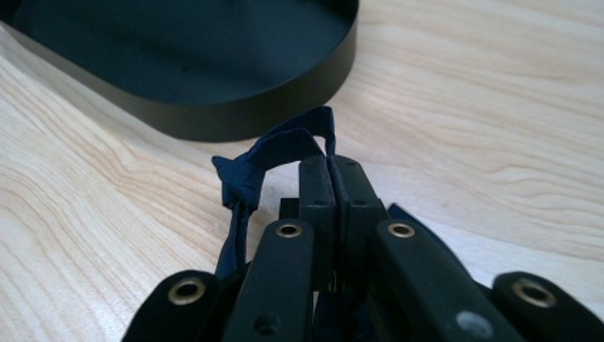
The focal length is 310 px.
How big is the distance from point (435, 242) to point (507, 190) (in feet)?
0.301

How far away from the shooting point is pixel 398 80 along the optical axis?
0.175 meters

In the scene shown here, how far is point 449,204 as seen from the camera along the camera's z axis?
0.135 metres

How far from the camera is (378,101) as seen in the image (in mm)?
168

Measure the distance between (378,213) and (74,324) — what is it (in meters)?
0.129

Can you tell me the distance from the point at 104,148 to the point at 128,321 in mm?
95

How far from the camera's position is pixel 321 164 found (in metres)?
0.104

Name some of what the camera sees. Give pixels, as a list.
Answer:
- dark blue strap [267, 153]

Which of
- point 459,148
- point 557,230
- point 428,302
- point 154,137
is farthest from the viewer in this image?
point 154,137

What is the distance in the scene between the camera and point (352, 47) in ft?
0.562

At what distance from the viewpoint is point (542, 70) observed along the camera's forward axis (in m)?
0.170

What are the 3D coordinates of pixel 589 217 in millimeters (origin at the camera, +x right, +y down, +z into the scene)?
(118, 19, 127)

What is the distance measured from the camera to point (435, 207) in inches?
5.30

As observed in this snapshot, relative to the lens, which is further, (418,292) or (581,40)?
(581,40)

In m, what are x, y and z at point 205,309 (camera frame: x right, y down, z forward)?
(-0.016, 0.024, 0.053)

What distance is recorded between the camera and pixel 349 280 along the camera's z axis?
81 mm

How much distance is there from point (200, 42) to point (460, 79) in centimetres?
16.5

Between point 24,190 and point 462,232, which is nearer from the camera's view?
point 462,232
